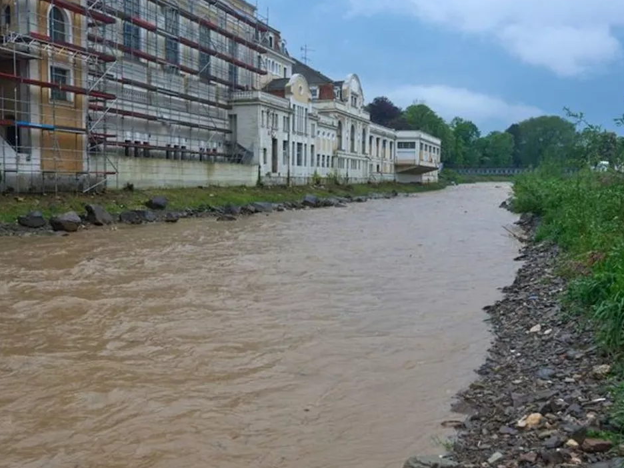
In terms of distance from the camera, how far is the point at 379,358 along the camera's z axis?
9.02 m

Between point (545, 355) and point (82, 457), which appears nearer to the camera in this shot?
point (82, 457)

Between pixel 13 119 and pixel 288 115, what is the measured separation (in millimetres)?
30714

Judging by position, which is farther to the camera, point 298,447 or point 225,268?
point 225,268

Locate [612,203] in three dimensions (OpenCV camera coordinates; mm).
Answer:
(5280, -534, 11101)

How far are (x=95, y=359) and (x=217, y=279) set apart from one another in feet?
22.6

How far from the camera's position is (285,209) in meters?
41.4

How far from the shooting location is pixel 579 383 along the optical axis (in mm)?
6733

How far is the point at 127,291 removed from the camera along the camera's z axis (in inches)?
543

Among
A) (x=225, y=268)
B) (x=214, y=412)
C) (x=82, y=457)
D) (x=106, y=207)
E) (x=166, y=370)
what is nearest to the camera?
(x=82, y=457)

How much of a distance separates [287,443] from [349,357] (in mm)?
3009

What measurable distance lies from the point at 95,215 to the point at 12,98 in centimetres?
747

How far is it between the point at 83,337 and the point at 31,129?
867 inches

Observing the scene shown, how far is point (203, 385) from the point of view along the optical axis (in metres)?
7.84

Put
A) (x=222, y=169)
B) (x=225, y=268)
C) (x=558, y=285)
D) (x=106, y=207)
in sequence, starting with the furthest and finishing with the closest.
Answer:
1. (x=222, y=169)
2. (x=106, y=207)
3. (x=225, y=268)
4. (x=558, y=285)

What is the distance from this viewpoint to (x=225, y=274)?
16.3 metres

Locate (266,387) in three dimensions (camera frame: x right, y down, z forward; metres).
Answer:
(-0.57, 1.92, 7.80)

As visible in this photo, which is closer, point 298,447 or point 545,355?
point 298,447

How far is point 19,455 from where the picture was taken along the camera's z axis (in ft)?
19.0

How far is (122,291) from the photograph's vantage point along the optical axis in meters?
13.8

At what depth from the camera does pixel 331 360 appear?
29.3 ft

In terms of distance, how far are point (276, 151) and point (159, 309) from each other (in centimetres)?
4370

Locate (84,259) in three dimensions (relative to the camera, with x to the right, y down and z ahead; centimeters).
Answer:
(-676, 74, 1835)
